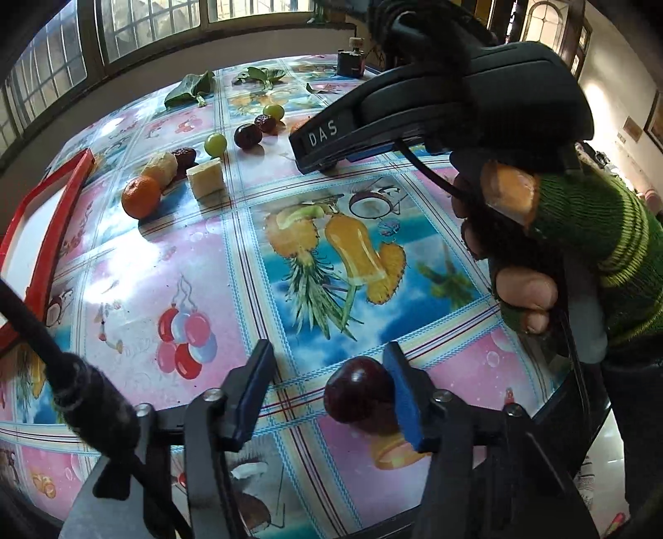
* **depth diff point (156, 245) - the dark plum at (357, 390):** 0.065 m.
* **distance from point (507, 270) to the dark plum at (357, 390):** 0.083 m.
* **depth reading for point (416, 204):** 0.188 m.
